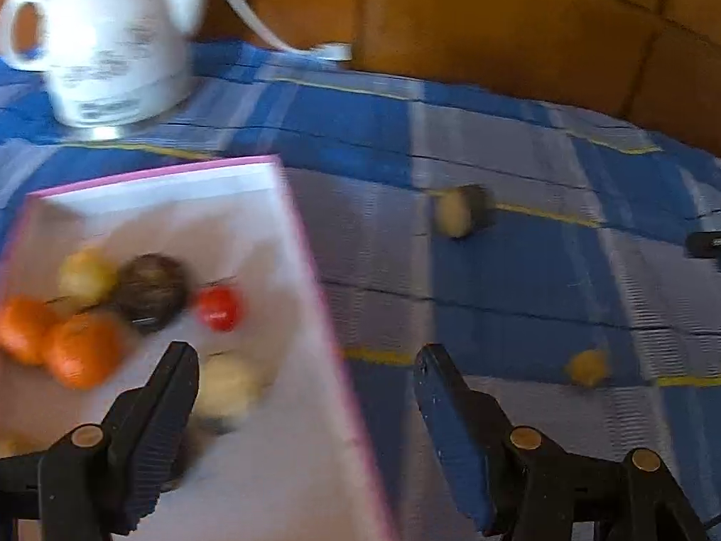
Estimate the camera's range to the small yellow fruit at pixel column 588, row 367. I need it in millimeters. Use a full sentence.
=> In this image, the depth of the small yellow fruit at pixel column 588, row 367 is roughly 210 mm.
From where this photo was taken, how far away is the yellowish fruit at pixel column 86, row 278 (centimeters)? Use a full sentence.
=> The distance between the lens and the yellowish fruit at pixel column 86, row 278 is 22.9 cm.
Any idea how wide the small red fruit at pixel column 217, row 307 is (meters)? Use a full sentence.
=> In reality, the small red fruit at pixel column 217, row 307 is 0.027 m wide.
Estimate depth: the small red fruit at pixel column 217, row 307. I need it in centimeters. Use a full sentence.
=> In this image, the depth of the small red fruit at pixel column 217, row 307 is roughly 22.7 cm.
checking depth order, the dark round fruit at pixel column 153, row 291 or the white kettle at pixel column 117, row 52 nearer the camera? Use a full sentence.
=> For the dark round fruit at pixel column 153, row 291 versus the white kettle at pixel column 117, row 52, closer to the camera is the dark round fruit.
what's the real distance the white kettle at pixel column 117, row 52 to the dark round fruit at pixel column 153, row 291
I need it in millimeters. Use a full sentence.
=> Going straight from the white kettle at pixel column 117, row 52 to the dark round fruit at pixel column 153, row 291 covers 235 mm.
